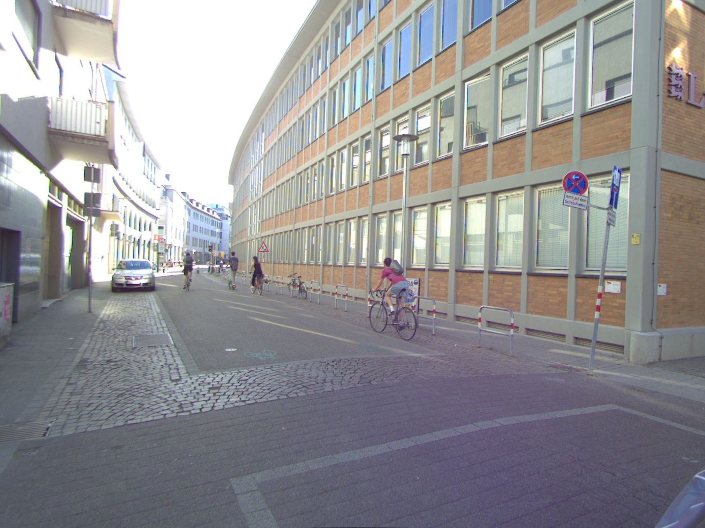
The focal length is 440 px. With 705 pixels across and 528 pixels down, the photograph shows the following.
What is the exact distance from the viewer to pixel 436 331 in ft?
33.8

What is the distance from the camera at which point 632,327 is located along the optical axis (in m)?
7.87

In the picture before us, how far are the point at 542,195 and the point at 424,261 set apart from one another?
4689 mm

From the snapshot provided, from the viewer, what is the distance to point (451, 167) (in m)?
12.7

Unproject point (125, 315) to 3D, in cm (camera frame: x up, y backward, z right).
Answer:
(-128, -1142, -588)

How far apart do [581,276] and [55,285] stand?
1543 cm

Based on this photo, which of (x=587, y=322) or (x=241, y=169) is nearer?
(x=587, y=322)

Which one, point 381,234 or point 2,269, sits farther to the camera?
point 381,234

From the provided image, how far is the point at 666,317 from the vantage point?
813cm

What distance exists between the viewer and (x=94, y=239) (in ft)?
82.5

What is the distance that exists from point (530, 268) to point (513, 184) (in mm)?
2019

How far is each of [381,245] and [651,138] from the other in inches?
391

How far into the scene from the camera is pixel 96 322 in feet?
33.3

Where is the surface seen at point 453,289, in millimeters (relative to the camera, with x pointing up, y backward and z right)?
(-693, -12371, 2873)

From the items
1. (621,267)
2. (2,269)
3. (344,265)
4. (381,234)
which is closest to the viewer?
(621,267)

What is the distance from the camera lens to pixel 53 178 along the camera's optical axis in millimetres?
12729

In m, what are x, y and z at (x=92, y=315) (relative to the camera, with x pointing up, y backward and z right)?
(-1.27, -11.30, -6.66)

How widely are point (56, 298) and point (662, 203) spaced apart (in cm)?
1647

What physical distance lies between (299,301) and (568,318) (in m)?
10.1

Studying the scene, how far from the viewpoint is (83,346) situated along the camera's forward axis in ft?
25.4

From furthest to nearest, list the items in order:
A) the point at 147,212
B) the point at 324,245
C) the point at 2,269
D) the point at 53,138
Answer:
1. the point at 147,212
2. the point at 324,245
3. the point at 53,138
4. the point at 2,269

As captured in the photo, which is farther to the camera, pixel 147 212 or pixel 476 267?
pixel 147 212

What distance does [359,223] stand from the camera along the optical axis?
18.1 m
